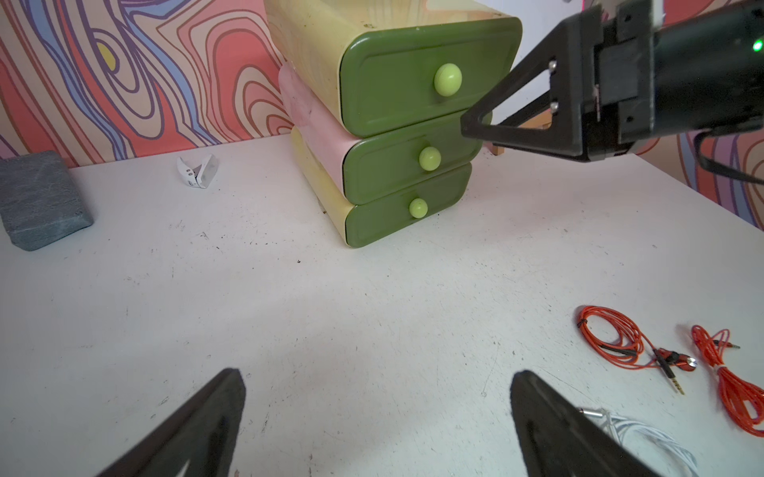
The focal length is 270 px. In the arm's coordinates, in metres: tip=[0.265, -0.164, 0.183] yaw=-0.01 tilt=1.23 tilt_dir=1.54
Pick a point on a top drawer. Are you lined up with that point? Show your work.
Top drawer: pixel (367, 52)
Where the gripper would land if it went straight down: (370, 454)
Gap right in the picture ≈ -0.015 m
Gap up in the picture ≈ 0.191 m
Picture right, in the arm's axes = (cos(yaw), sin(yaw)) = (cos(-0.01), sin(-0.01)) = (1.000, -0.010)
Picture up, in the arm's axes = (-sin(yaw), cos(yaw)) = (0.010, 1.000)
Move = gap right · picture right + gap up · picture up = -0.015 · (1.000, -0.010) + 0.191 · (0.010, 1.000) = (-0.013, 0.191) m
Target = tip + move = (0.265, -0.164) + (-0.013, 0.191) = (0.252, 0.027) m
Distance to move = √((-0.013)² + 0.191²) = 0.191 m
Lined up (within 0.02 m)? 0.191 ≥ 0.02, so no
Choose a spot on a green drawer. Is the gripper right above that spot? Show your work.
Green drawer: pixel (388, 95)
Where the gripper would land if it went straight down: (370, 454)
Gap right in the picture ≈ 0.002 m
Gap up in the picture ≈ 0.201 m
Picture right, in the arm's axes = (cos(yaw), sin(yaw)) = (cos(-0.01), sin(-0.01)) = (1.000, -0.010)
Picture up, in the arm's axes = (-sin(yaw), cos(yaw)) = (0.010, 1.000)
Move = gap right · picture right + gap up · picture up = 0.002 · (1.000, -0.010) + 0.201 · (0.010, 1.000) = (0.004, 0.201) m
Target = tip + move = (0.265, -0.164) + (0.004, 0.201) = (0.269, 0.037) m
Distance to move = √(0.004² + 0.201²) = 0.201 m
Lined up (within 0.02 m)? 0.201 ≥ 0.02, so no
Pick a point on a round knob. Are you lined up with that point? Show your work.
Round knob: pixel (449, 73)
Where the gripper would land if it went straight down: (370, 454)
Gap right in the picture ≈ 0.055 m
Gap up in the picture ≈ 0.223 m
Picture right, in the arm's axes = (cos(yaw), sin(yaw)) = (cos(-0.01), sin(-0.01)) = (1.000, -0.010)
Picture up, in the arm's axes = (-sin(yaw), cos(yaw)) = (0.010, 1.000)
Move = gap right · picture right + gap up · picture up = 0.055 · (1.000, -0.010) + 0.223 · (0.010, 1.000) = (0.057, 0.222) m
Target = tip + move = (0.265, -0.164) + (0.057, 0.222) = (0.322, 0.058) m
Distance to move = √(0.057² + 0.222²) = 0.229 m
Lined up (within 0.02 m)? 0.229 ≥ 0.02, so no
